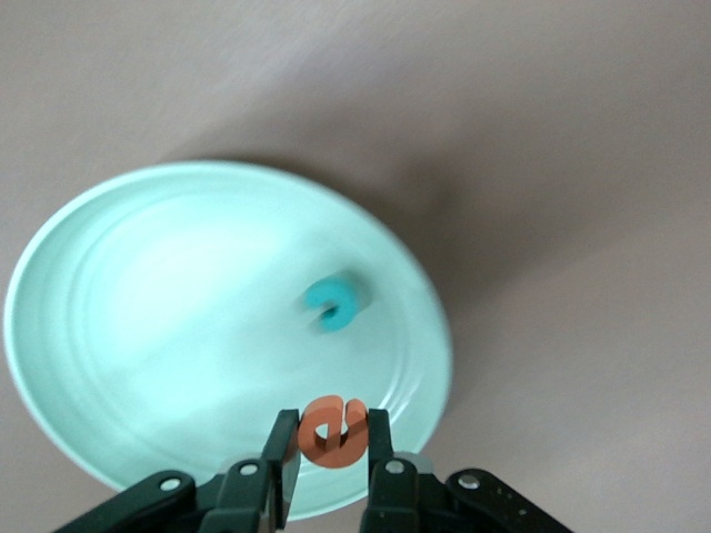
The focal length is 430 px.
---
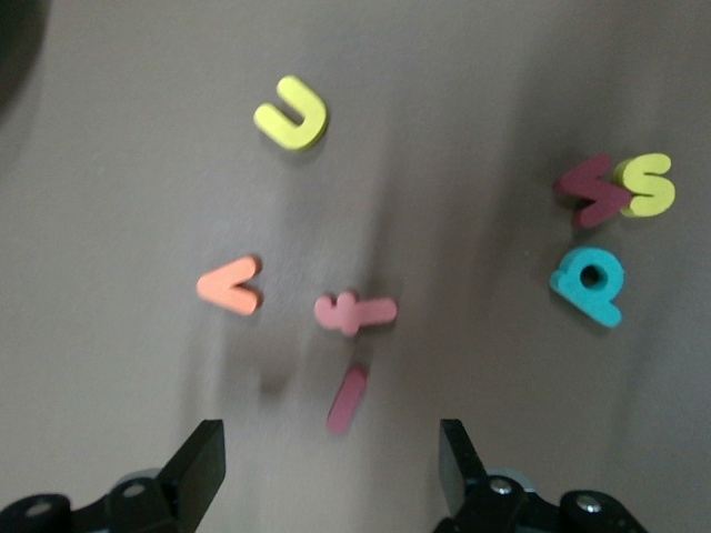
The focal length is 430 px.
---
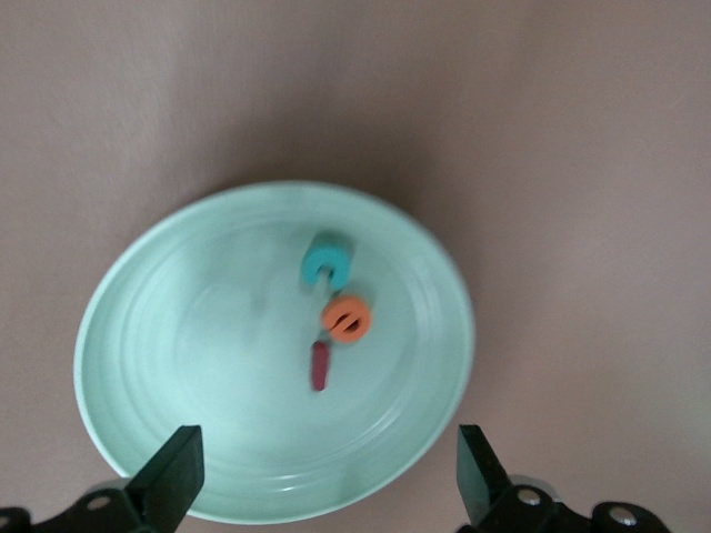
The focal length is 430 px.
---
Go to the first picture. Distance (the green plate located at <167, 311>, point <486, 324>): 158 millimetres
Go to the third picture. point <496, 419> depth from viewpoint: 297 millimetres
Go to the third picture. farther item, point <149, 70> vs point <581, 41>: point <581, 41>
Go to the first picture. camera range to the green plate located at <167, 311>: 207 millimetres
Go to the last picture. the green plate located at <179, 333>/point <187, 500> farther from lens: the green plate located at <179, 333>
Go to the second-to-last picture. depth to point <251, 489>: 189 millimetres
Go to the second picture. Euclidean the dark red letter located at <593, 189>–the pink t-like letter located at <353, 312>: 108 millimetres
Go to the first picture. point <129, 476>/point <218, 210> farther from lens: point <129, 476>
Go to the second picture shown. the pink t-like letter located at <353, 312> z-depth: 176 millimetres
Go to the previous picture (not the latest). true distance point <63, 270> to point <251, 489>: 124 millimetres
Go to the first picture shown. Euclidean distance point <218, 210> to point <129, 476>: 152 millimetres
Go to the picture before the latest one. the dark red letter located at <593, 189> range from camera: 171 millimetres
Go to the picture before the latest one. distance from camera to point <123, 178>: 177 millimetres
